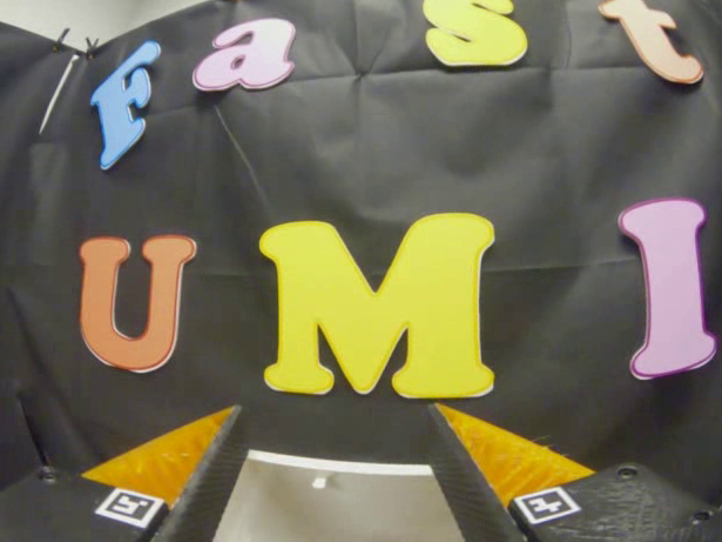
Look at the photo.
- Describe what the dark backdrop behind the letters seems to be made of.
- It seems to be made of black fabric or a similar thin, wrinkled sheet material.
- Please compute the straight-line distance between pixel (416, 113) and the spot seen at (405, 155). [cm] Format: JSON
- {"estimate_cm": 9.1}
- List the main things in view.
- In view are colorful cutout letters, a black backdrop, two gripper fingers with orange parts, and black-and-white square markers.
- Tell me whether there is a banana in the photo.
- No, there isn't one.
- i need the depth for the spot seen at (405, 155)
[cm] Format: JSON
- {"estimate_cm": 55.9}
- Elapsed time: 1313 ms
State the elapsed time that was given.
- The elapsed time given is 1313 ms.
